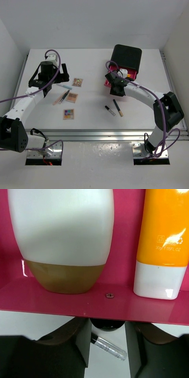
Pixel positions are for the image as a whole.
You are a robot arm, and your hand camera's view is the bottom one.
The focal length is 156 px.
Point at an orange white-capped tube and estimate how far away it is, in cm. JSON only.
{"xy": [167, 240], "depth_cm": 9.5}
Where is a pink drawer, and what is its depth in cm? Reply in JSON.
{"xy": [108, 305], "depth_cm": 10.6}
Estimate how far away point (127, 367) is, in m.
0.263
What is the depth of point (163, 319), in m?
0.099
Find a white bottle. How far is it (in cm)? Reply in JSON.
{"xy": [61, 232], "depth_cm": 8.7}
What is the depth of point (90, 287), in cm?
11.7
